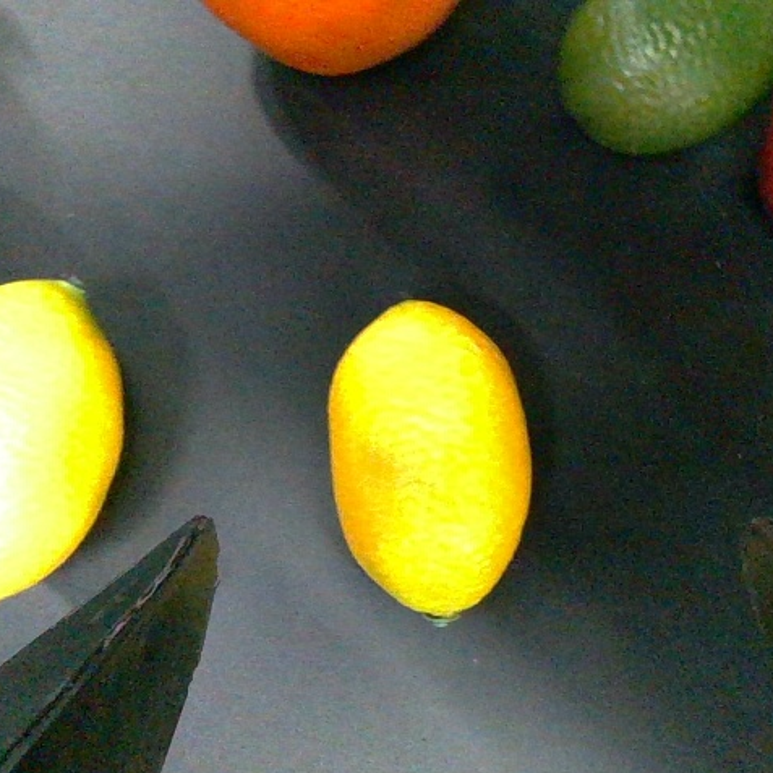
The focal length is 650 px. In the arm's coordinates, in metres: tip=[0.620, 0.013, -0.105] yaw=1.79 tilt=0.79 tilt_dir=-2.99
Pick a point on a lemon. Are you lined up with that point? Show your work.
Lemon: pixel (431, 459)
Where the gripper would land if lowered vertically: (437, 551)
Gap right in the image ~ -0.002 m
Gap up in the image ~ 0.021 m
Image right, in the arm's axes = (cos(yaw), sin(yaw)) = (cos(1.79), sin(1.79)) = (-0.217, 0.976)
Image up, in the arm's axes = (-sin(yaw), cos(yaw)) = (-0.976, -0.217)
Move = gap right * image right + gap up * image up = -0.002 * (-0.217, 0.976) + 0.021 * (-0.976, -0.217) = (-0.020, -0.007) m
New position = tip + move = (0.620, 0.013) + (-0.020, -0.007) = (0.600, 0.006) m
Length of the move = sqrt((-0.020)**2 + (-0.007)**2) = 0.021 m
Lined up (within 0.02 m)? 0.021 >= 0.02, so no
